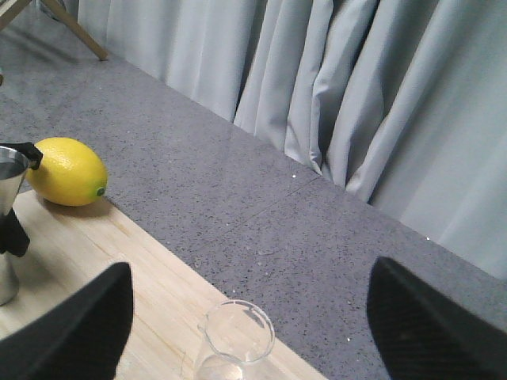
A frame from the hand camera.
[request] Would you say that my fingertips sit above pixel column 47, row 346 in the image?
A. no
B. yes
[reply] B
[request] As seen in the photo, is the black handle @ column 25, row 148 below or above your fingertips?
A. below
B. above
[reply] B
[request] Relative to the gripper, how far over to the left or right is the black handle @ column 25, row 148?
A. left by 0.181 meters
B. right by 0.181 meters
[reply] A
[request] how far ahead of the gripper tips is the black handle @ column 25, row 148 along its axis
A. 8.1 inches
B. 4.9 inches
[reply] A
